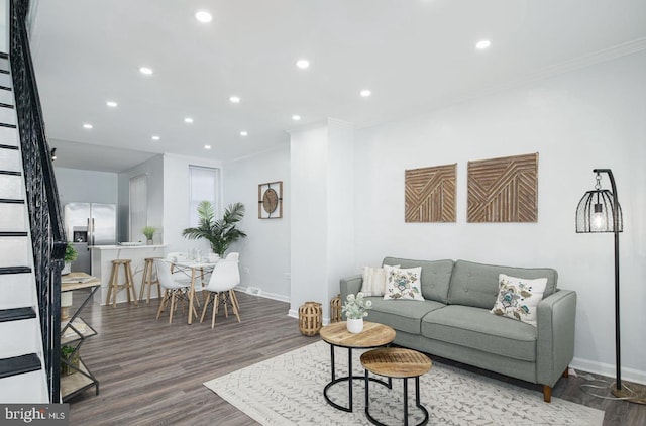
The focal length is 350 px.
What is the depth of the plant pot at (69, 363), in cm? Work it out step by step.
Edges: (69, 348), (69, 374)
True span ≈ 21.3 cm
Span in the image = 374 - 348 = 26 px
Depth = focal length · true span / span in the image = 350 · 21.3 / 26 = 286.7 cm
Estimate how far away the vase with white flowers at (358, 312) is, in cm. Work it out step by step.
Edges: (362, 292), (348, 332)
True span ≈ 33.7 cm
Span in the image = √((362 - 348)² + (332 - 292)²) = 42 px
Depth = focal length · true span / span in the image = 350 · 33.7 / 42 = 280.8 cm
